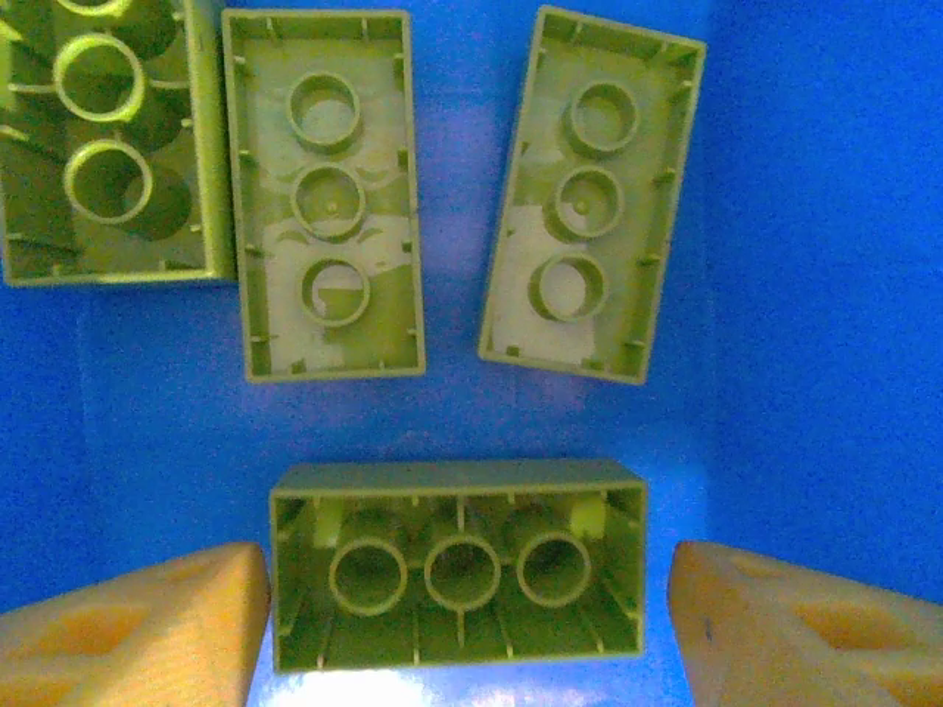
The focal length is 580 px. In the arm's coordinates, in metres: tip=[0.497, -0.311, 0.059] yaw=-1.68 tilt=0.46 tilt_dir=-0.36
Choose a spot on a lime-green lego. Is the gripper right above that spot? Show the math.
Lime-green lego: pixel (430, 563)
Where the gripper would land: (462, 557)
Error right in the picture ≈ -0.006 m
Error up in the picture ≈ -0.001 m
Picture right, in the arm's axes = (cos(yaw), sin(yaw)) = (cos(-1.68), sin(-1.68)) = (-0.109, -0.994)
Picture up, in the arm's axes = (-sin(yaw), cos(yaw)) = (0.994, -0.109)
Move = error right * picture right + error up * picture up = -0.006 * (-0.109, -0.994) + (-0.001) * (0.994, -0.109) = (0.000, 0.006) m
Goal = tip + move = (0.497, -0.311) + (0.000, 0.006) = (0.497, -0.305) m
Distance to move = sqrt(0.000^2 + 0.006^2) = 0.006 m
Lined up (within 0.02 m)? 0.006 < 0.02, so yes
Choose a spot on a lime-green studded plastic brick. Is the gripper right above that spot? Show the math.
Lime-green studded plastic brick: pixel (610, 89)
Where the gripper would land: (462, 557)
Error right in the picture ≈ 0.028 m
Error up in the picture ≈ 0.085 m
Picture right, in the arm's axes = (cos(yaw), sin(yaw)) = (cos(-1.68), sin(-1.68)) = (-0.109, -0.994)
Picture up, in the arm's axes = (-sin(yaw), cos(yaw)) = (0.994, -0.109)
Move = error right * picture right + error up * picture up = 0.028 * (-0.109, -0.994) + 0.085 * (0.994, -0.109) = (0.081, -0.037) m
Goal = tip + move = (0.497, -0.311) + (0.081, -0.037) = (0.578, -0.348) m
Distance to move = sqrt(0.081^2 + (-0.037)^2) = 0.089 m
Lined up (within 0.02 m)? 0.089 >= 0.02, so no
